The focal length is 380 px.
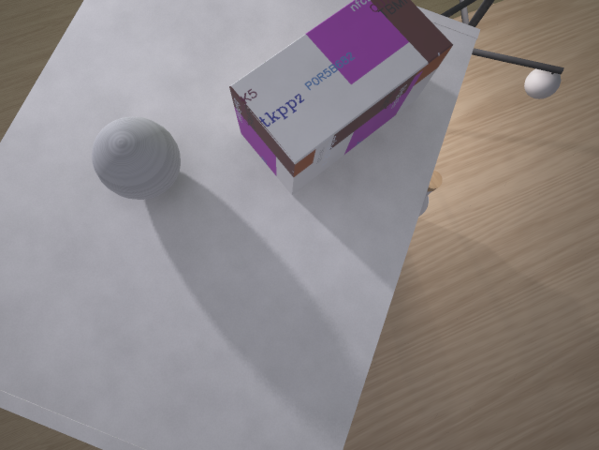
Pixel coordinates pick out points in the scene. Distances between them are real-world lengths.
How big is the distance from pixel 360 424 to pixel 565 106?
92.1cm

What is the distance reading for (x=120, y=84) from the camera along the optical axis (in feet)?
0.90

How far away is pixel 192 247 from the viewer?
25.4 centimetres

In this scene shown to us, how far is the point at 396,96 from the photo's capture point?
231mm

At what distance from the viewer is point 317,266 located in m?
0.26

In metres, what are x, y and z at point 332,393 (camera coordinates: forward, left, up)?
(0.241, -0.021, -0.108)

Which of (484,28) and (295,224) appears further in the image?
(484,28)

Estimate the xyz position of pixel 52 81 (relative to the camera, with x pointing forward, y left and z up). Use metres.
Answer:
(0.273, 0.179, 0.104)

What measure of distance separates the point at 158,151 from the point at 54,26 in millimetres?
2024

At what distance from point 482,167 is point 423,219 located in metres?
0.20

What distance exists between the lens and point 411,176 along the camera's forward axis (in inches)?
10.68

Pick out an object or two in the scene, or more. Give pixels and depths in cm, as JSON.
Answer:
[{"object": "ball", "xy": [541, 83], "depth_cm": 62.1}, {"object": "box", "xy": [336, 86], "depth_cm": 21.3}]

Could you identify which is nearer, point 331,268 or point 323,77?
point 323,77

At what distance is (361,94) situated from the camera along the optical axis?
0.21 metres

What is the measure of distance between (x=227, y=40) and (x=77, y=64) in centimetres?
11.1

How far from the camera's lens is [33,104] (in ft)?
0.88

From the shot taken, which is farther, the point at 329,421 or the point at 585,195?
the point at 585,195

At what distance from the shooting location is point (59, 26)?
1.73 m
